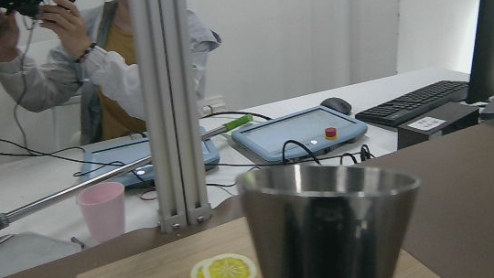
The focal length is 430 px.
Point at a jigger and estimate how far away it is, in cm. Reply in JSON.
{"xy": [327, 240], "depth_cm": 17.0}
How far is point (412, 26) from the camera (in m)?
2.403
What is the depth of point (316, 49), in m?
2.927
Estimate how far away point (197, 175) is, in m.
0.562
